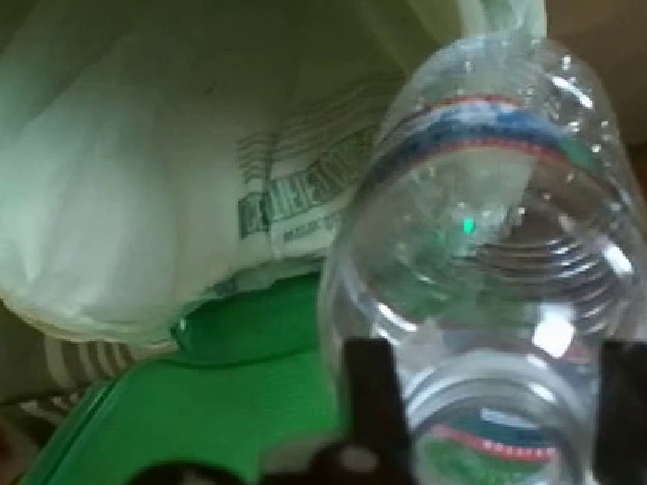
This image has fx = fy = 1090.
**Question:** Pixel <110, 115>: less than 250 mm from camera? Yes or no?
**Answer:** No

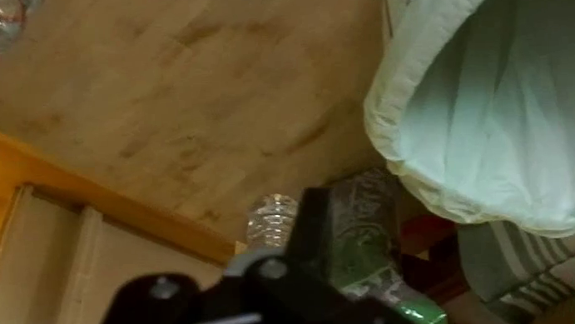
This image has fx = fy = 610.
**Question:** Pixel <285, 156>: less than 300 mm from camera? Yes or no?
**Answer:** No

